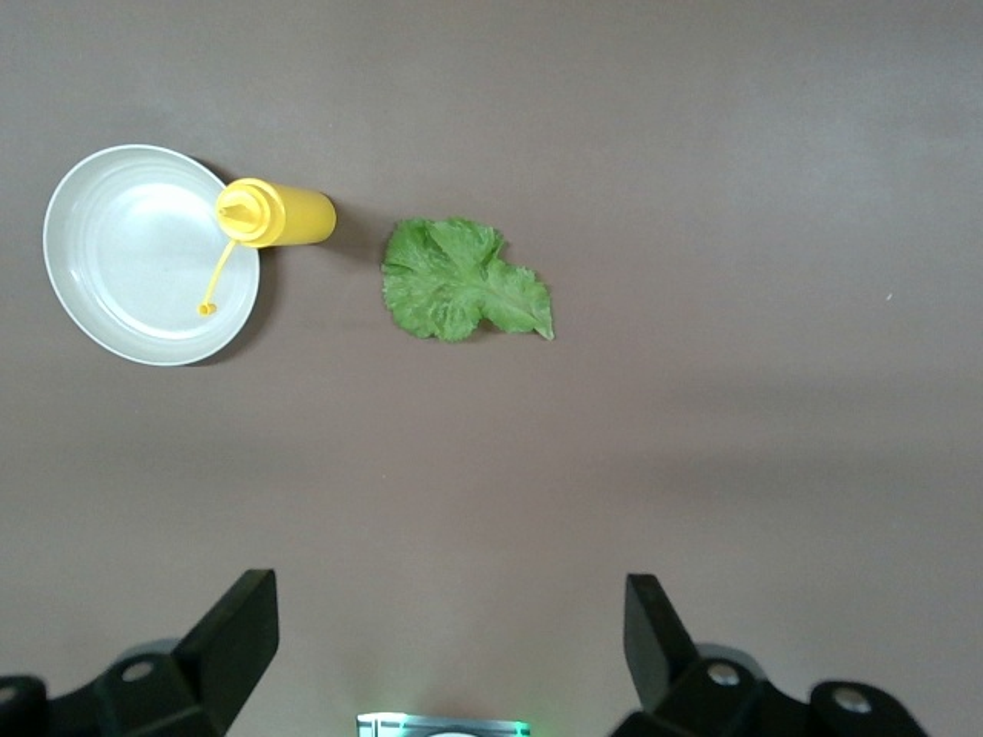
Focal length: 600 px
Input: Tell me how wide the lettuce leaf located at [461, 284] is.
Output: 0.144 metres.
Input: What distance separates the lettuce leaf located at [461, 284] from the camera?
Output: 0.544 metres.
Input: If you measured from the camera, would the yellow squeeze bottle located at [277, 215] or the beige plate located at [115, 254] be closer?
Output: The yellow squeeze bottle.
